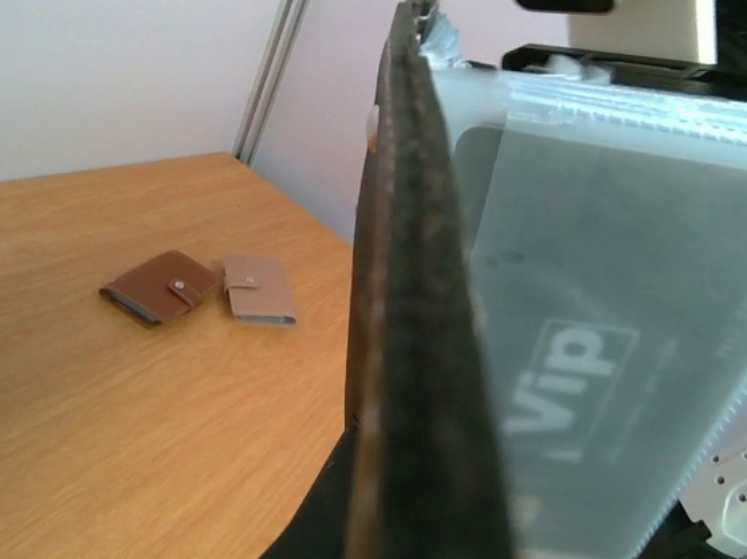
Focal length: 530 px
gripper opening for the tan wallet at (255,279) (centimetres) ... 7.7
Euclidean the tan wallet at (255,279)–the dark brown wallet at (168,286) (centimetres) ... 10.6
